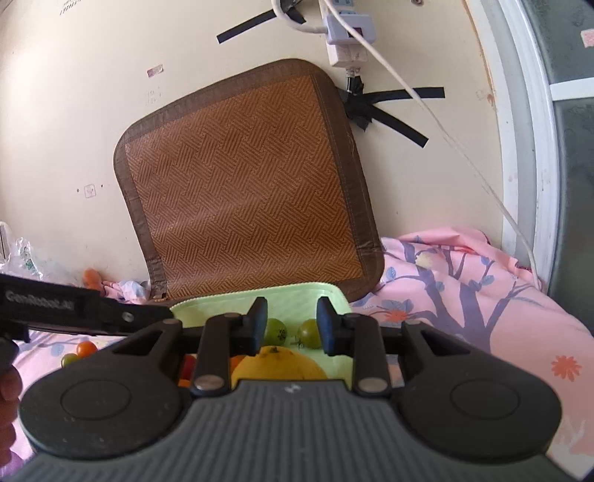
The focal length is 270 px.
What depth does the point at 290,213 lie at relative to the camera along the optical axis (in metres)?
0.39

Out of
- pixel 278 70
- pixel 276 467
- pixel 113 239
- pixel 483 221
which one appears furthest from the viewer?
pixel 113 239

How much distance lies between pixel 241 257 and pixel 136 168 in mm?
235

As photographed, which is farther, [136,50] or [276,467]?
[136,50]

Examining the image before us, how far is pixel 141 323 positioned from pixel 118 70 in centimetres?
48.7

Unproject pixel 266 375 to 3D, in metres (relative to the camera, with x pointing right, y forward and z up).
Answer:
(-0.013, 0.143, -0.078)

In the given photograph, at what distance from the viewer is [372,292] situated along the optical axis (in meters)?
0.34

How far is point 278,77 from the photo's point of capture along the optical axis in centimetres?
34.5

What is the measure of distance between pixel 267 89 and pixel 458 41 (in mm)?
338

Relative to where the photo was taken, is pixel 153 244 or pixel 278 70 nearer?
pixel 278 70

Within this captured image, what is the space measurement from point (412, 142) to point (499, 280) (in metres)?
0.23

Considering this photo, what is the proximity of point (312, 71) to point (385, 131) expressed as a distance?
0.449 ft

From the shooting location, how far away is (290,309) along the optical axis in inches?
10.50

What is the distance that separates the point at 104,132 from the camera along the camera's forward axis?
0.40 m

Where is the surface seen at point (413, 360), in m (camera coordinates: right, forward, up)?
(0.036, 0.070, -0.036)

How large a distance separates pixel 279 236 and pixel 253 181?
0.288 ft

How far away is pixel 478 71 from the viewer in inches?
12.58

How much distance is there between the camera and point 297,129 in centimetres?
36.2

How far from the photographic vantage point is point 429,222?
399 mm

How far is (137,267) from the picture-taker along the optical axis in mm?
474

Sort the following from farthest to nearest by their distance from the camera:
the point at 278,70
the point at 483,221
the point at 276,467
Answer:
the point at 483,221 → the point at 278,70 → the point at 276,467

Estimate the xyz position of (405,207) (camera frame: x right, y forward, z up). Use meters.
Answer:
(0.176, 0.397, 0.047)
